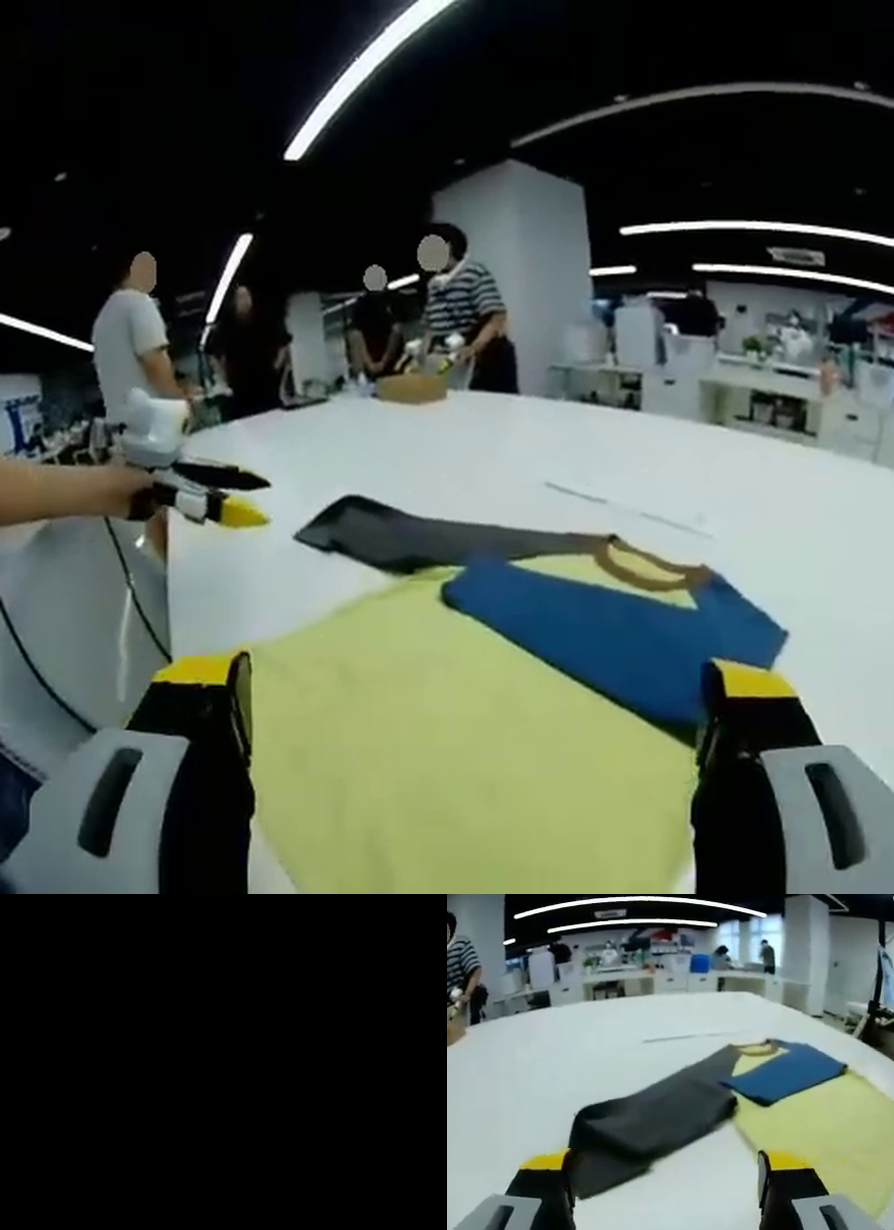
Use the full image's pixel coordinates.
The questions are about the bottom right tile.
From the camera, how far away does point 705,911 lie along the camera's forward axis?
5.186 m

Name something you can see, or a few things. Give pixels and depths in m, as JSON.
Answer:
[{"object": "grey sleeve", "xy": [646, 1128], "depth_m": 0.252}, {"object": "white tabletop", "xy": [484, 1088], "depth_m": 0.318}, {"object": "garment", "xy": [838, 1128], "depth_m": 0.229}]

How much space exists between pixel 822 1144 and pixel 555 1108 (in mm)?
379

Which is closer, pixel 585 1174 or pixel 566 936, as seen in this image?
pixel 585 1174

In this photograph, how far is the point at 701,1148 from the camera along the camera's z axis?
229 mm

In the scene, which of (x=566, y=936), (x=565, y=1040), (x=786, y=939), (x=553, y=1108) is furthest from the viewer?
(x=566, y=936)

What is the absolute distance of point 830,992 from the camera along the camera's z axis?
3.662m

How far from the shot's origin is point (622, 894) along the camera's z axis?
359.6 centimetres

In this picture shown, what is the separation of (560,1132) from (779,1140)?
278 mm

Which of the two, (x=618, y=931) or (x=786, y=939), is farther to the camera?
(x=618, y=931)

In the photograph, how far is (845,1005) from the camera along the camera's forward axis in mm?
3359

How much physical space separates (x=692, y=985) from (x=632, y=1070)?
2.252 metres

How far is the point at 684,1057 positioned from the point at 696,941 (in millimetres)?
6212

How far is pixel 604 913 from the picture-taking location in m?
4.904

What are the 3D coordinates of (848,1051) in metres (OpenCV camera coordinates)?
(0.522, -0.031, 0.465)

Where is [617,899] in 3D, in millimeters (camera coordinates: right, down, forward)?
(-1171, -3662, 3711)

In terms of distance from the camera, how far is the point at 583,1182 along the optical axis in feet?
0.577

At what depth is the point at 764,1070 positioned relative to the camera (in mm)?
370
